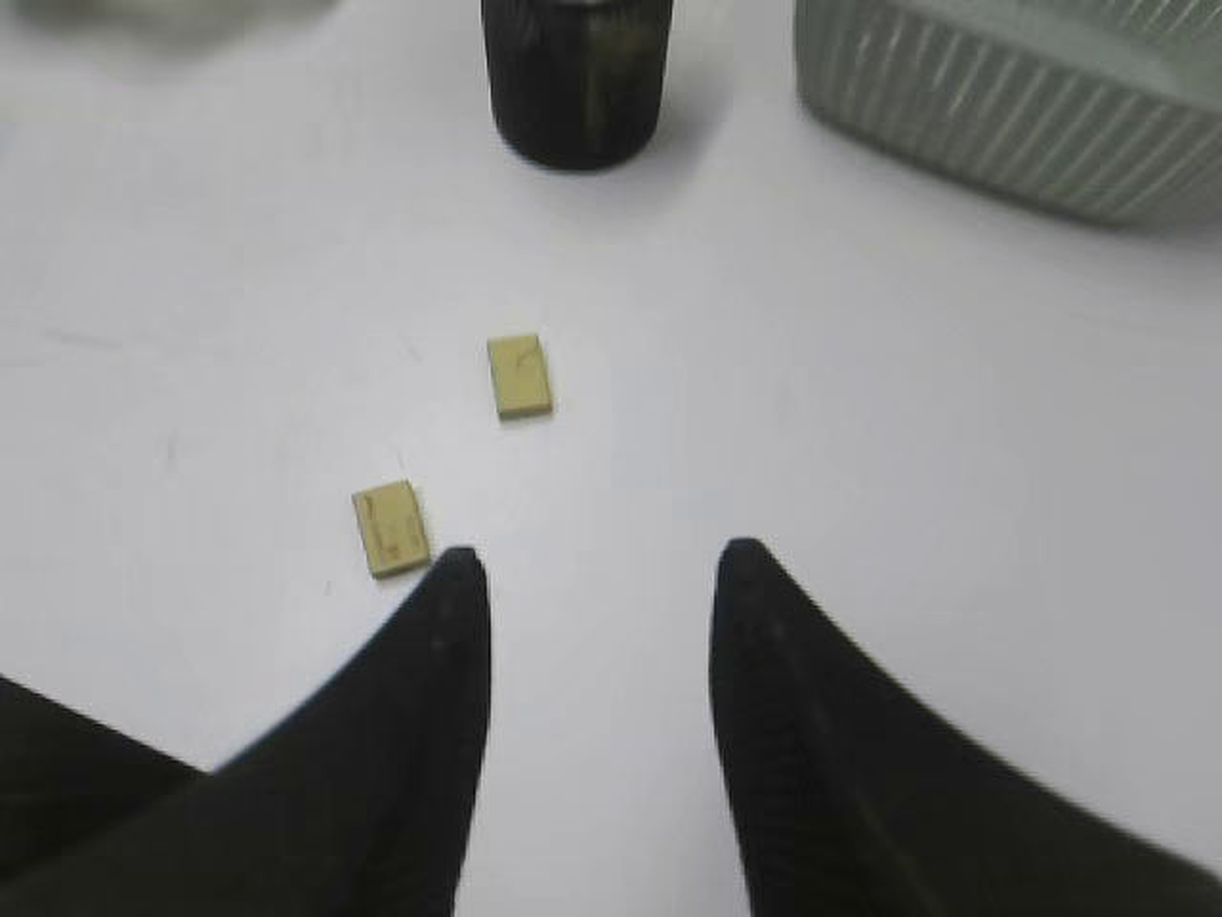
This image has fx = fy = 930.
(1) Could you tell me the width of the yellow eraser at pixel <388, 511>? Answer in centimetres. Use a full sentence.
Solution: The span of the yellow eraser at pixel <388, 511> from edge to edge is 2.1 centimetres.
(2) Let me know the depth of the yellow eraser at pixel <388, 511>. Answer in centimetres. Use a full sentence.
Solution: Along the camera's viewing axis, the yellow eraser at pixel <388, 511> is 33.8 centimetres out.
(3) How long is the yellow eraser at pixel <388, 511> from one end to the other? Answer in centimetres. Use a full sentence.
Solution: Physically, the yellow eraser at pixel <388, 511> is about 3.2 centimetres in length.
